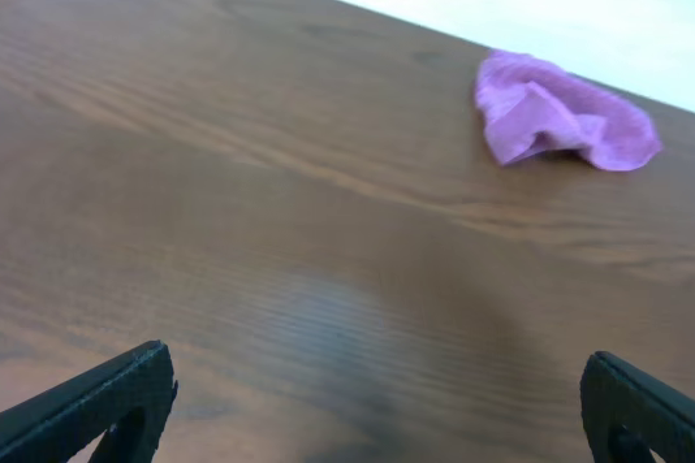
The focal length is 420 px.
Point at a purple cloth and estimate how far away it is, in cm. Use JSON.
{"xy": [551, 112], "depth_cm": 36.7}
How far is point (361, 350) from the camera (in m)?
0.26
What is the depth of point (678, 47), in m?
0.56
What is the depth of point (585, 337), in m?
0.30
